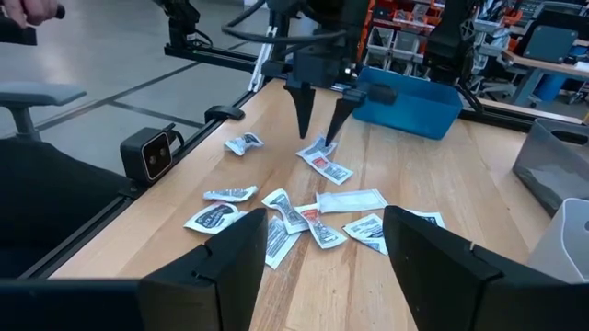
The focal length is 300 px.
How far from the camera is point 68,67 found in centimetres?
245.5

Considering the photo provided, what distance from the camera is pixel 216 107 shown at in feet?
1.642

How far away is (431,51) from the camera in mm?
593

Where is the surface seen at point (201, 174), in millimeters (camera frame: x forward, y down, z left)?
(359, 11, 115)

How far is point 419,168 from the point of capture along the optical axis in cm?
43.8

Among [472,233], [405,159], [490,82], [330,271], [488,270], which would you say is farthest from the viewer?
[490,82]

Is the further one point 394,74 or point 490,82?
point 490,82

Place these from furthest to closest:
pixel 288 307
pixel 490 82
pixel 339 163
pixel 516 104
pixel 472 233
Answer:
pixel 490 82 → pixel 516 104 → pixel 339 163 → pixel 472 233 → pixel 288 307

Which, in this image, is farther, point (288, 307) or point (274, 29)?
point (274, 29)

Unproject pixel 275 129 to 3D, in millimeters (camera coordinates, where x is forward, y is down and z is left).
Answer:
(478, -57, 35)

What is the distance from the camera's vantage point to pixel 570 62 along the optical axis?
177.5 cm

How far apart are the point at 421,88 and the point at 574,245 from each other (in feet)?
1.269

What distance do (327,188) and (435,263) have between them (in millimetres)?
296

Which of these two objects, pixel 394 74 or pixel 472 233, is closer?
pixel 472 233

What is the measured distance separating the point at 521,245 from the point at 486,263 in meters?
0.342

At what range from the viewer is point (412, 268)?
0.277 feet

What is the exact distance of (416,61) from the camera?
191.3 cm

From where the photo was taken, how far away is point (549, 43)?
1691 mm

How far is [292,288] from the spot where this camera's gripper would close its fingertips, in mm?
164

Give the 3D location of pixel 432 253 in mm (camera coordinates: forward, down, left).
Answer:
(75, 22, -34)

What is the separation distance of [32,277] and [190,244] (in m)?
0.116

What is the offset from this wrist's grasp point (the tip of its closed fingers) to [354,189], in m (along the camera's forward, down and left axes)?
(0.264, 0.012, -0.061)

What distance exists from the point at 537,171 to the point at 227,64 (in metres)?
0.628

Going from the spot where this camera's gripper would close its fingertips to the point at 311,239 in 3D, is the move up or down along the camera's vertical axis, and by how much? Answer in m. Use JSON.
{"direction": "down", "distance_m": 0.055}

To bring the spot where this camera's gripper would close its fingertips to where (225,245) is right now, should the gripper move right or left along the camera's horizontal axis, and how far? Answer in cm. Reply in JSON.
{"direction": "left", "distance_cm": 2.8}

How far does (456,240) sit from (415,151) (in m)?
0.436

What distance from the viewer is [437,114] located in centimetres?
50.1
